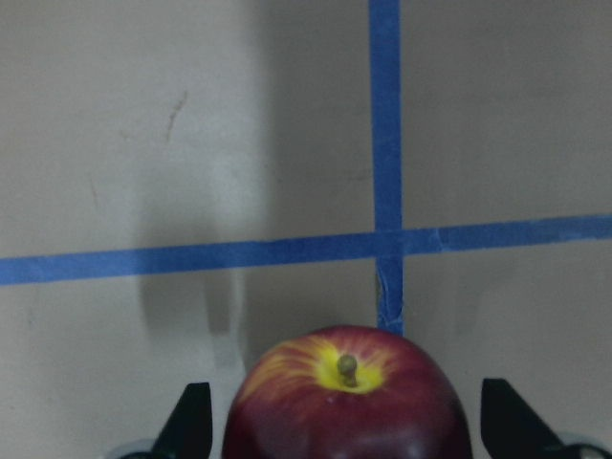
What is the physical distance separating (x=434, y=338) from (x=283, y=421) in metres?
0.069

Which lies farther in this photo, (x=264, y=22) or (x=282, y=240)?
(x=282, y=240)

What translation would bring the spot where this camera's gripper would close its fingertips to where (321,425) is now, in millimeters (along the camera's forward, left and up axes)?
(-28, 8, 0)

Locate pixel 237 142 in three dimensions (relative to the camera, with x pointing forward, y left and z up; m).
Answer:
(0.145, 0.023, 0.029)

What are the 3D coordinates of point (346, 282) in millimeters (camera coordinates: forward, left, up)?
(162, -14, -19)

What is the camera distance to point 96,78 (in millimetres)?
136

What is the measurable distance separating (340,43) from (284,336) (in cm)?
10.4

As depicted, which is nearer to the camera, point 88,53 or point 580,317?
point 88,53

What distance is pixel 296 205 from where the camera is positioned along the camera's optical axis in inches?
6.01

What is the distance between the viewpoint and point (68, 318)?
158 millimetres

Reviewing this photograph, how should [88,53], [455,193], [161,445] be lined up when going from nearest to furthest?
1. [161,445]
2. [88,53]
3. [455,193]

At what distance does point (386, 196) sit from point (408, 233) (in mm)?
16

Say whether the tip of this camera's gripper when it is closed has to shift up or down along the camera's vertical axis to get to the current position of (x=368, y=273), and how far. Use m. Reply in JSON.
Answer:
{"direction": "up", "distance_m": 0.042}

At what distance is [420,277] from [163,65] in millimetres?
113

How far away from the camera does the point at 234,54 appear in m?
0.138

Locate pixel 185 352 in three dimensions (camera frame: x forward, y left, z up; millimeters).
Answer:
(165, 46, -45)

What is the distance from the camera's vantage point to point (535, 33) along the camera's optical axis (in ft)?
0.467

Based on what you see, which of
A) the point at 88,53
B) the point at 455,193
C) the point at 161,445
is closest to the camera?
the point at 161,445

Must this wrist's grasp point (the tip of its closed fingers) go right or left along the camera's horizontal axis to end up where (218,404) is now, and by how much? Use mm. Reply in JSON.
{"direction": "left", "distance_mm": 48}

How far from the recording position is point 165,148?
0.144 m

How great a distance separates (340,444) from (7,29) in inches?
6.17

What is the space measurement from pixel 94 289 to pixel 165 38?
0.287 ft

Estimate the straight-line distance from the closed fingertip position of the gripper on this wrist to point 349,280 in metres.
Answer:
0.040

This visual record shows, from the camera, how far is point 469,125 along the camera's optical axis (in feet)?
0.490

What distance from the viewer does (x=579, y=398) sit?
186 mm

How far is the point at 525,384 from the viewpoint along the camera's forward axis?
0.596 feet

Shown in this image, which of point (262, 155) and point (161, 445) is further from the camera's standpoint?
point (262, 155)
